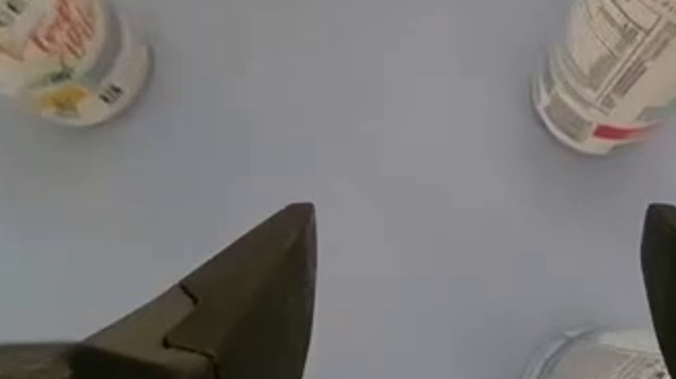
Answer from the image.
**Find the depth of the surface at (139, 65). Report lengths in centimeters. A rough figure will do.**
About 30 centimeters

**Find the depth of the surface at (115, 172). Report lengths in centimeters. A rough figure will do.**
About 31 centimeters

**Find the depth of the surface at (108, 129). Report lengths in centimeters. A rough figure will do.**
About 31 centimeters

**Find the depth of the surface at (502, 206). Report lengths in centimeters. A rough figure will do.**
About 29 centimeters

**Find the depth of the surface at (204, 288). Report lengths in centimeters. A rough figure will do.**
About 8 centimeters

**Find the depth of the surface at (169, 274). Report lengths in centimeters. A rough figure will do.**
About 30 centimeters

